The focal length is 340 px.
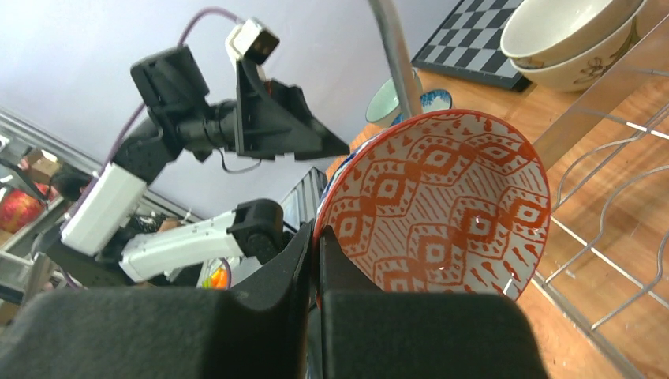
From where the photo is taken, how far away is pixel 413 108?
233 mm

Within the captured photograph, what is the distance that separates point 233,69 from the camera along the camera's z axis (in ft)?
2.277

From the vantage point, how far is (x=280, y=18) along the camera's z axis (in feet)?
2.157

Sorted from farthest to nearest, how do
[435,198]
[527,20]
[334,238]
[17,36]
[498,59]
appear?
[17,36], [498,59], [527,20], [435,198], [334,238]

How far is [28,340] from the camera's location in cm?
3.1

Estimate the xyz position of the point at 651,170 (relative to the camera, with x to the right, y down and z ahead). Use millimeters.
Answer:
(243, -13, 256)

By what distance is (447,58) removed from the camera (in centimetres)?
56.1

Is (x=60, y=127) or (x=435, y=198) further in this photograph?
(x=60, y=127)

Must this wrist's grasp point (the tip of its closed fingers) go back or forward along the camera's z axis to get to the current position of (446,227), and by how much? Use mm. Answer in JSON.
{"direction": "forward", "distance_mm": 40}

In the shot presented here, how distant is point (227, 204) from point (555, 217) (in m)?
0.725

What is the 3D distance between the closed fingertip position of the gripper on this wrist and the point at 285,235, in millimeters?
409

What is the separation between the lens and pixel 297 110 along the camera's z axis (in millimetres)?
443

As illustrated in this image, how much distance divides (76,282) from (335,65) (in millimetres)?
602

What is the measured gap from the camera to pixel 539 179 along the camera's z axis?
156 millimetres

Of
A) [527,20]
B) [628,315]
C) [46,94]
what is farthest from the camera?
[46,94]

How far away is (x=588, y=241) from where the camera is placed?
0.262 meters

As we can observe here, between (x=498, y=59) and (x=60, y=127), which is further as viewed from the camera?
(x=60, y=127)

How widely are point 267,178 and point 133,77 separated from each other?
0.469 metres

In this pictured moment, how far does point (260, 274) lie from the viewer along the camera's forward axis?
90 millimetres

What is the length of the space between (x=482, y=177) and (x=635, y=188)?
0.176 metres

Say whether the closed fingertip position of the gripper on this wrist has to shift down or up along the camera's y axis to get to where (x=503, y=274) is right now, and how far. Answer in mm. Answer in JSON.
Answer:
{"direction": "down", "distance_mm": 25}

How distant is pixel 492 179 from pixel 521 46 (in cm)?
25.2

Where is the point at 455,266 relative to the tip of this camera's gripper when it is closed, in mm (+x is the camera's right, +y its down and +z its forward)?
(74, 24, 38)

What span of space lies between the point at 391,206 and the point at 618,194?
20.9 cm

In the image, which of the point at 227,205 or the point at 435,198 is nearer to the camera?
the point at 435,198

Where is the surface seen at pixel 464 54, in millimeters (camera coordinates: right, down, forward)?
(207, -208, 526)

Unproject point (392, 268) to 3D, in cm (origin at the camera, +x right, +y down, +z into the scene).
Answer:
(3.4, 4.5, 18.7)
